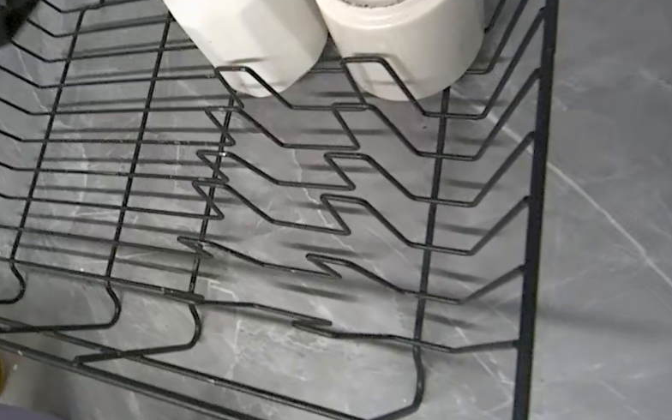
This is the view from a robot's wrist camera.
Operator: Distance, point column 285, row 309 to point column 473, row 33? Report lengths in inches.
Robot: 7.4in
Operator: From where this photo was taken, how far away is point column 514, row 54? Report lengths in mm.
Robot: 377mm
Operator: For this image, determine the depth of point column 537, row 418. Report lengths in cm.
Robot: 32.7cm
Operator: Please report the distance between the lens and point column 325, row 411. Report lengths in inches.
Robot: 13.7in
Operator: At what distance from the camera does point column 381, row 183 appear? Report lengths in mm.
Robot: 381mm
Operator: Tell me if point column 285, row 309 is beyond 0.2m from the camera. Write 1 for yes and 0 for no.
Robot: 1
